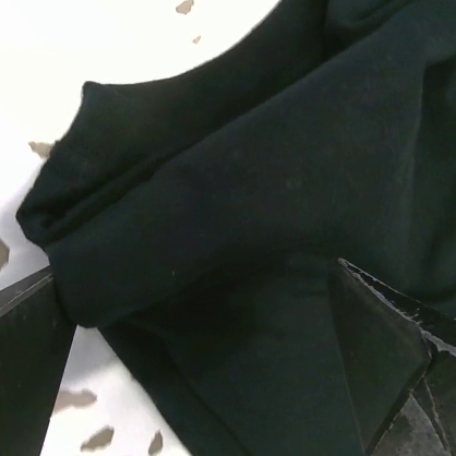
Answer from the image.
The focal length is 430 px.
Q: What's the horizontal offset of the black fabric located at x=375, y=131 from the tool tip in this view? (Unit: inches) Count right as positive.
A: 2.5
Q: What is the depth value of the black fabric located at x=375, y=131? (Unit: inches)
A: 6.4
